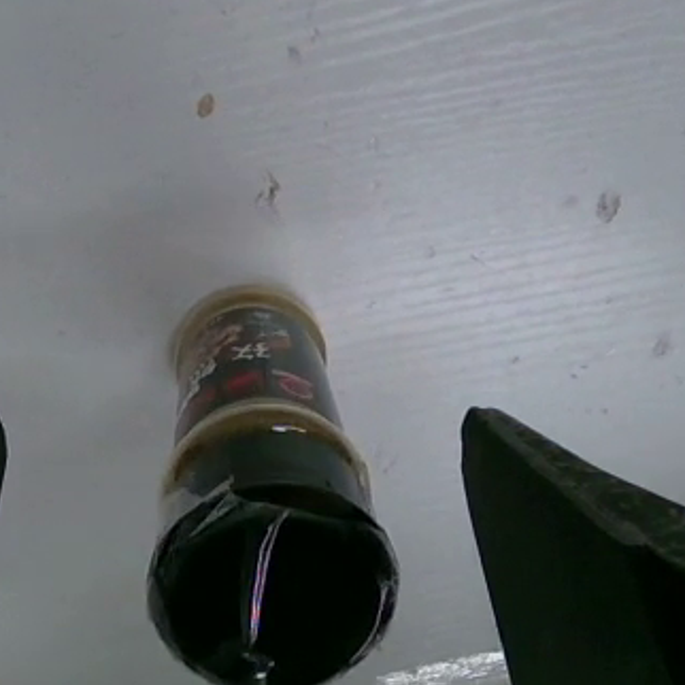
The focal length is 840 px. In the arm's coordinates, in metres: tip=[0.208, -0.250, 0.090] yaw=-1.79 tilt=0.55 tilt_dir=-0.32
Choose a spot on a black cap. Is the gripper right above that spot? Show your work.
Black cap: pixel (271, 577)
Where the gripper would land: (230, 423)
Offset right in the picture ≈ 0.005 m
Offset up in the picture ≈ -0.013 m
Picture right, in the arm's axes = (cos(yaw), sin(yaw)) = (cos(-1.79), sin(-1.79)) = (-0.217, -0.976)
Picture up, in the arm's axes = (-sin(yaw), cos(yaw)) = (0.976, -0.217)
Move = offset right * picture right + offset up * picture up = 0.005 * (-0.217, -0.976) + (-0.013) * (0.976, -0.217) = (-0.014, -0.002) m
New position = tip + move = (0.208, -0.250) + (-0.014, -0.002) = (0.194, -0.252) m
Length of the move = sqrt((-0.014)^2 + (-0.002)^2) = 0.014 m
Lined up (within 0.02 m)? 0.014 < 0.02, so yes
